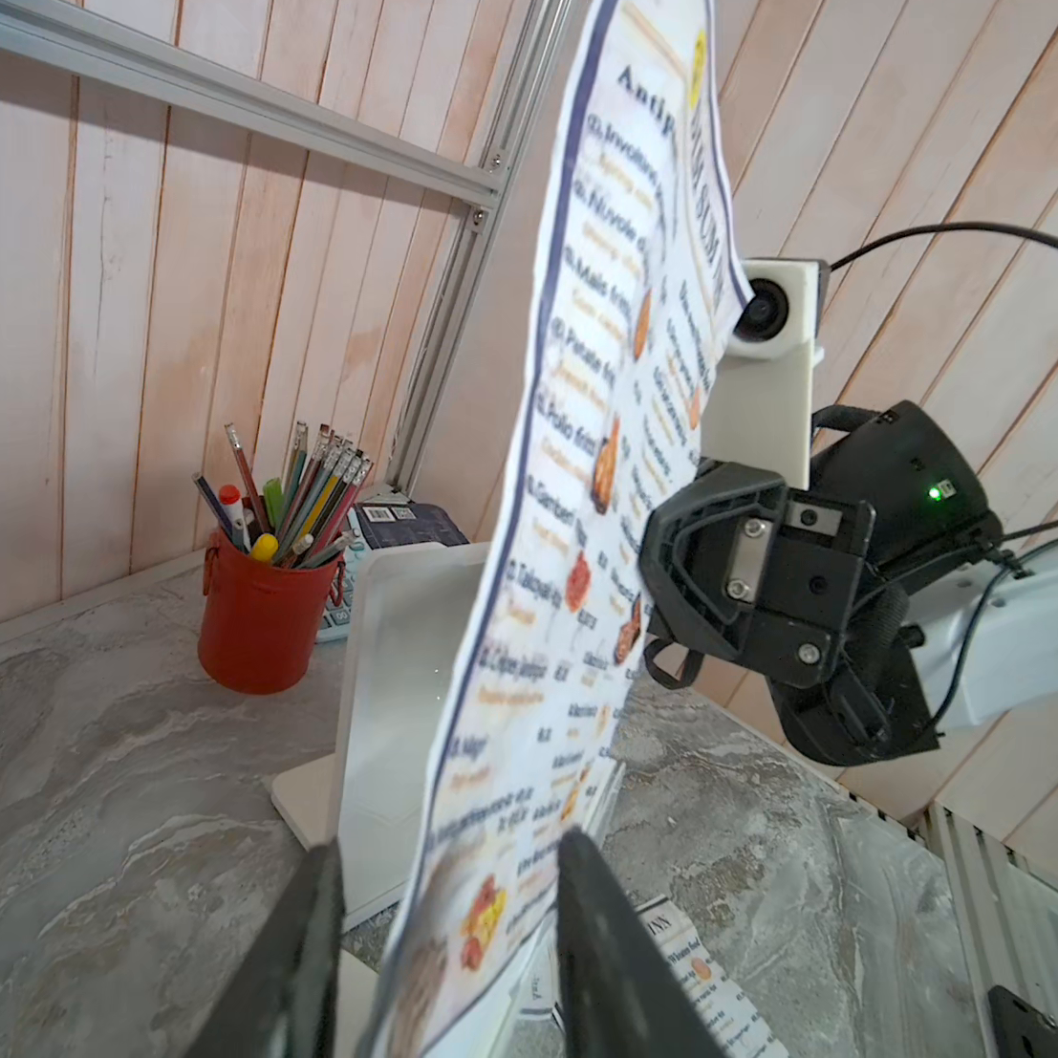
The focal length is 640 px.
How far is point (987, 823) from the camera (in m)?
0.674
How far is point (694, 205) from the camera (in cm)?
13.4
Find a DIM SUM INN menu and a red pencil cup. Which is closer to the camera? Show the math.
DIM SUM INN menu: at (640, 279), depth ≈ 11.8 cm
Red pencil cup: at (265, 606), depth ≈ 46.4 cm
Compare the depths: 11.8 < 46.4
Closer: DIM SUM INN menu
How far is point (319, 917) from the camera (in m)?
0.077
